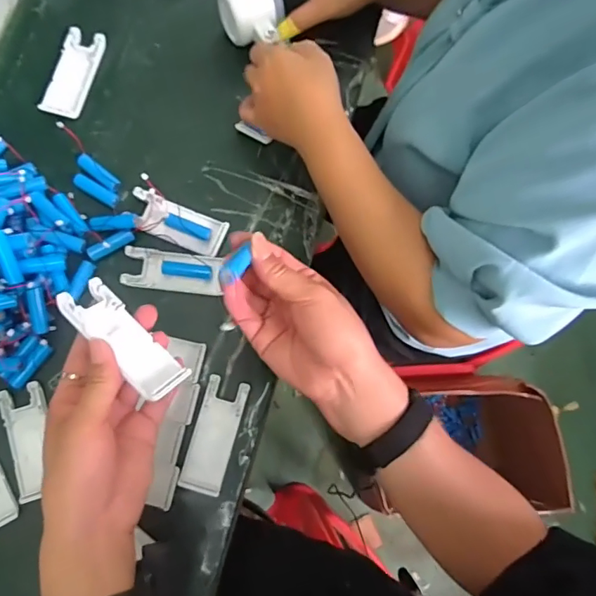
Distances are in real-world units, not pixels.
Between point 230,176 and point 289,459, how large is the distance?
32.57 inches

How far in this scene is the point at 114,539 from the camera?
0.951 ft

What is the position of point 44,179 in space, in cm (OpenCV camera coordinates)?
(-26.3, -12.1, 47.2)

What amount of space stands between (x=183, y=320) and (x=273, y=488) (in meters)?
0.863

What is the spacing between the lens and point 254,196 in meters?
0.511

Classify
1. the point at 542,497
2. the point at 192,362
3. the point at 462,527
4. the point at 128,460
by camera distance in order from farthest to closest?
the point at 542,497
the point at 192,362
the point at 462,527
the point at 128,460

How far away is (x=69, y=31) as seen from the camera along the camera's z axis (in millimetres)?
527

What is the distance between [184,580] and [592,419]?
1.270m

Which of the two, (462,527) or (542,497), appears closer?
(462,527)

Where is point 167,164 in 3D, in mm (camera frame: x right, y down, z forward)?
(-143, -142, 510)

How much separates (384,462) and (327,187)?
0.237 metres

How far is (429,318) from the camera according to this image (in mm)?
416

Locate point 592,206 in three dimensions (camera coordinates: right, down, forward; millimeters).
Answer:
(171, -53, 315)

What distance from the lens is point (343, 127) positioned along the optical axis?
426 millimetres

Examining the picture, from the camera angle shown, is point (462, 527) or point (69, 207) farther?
point (69, 207)

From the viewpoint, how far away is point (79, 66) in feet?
1.719

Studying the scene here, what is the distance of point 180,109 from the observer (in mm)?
532

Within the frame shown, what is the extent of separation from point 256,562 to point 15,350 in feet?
1.433

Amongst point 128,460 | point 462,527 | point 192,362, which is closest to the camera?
point 128,460

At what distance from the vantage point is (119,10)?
55.3cm

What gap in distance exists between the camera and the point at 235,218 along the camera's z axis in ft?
1.649

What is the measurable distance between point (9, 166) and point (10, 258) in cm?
13.1

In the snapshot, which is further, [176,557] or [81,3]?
[81,3]
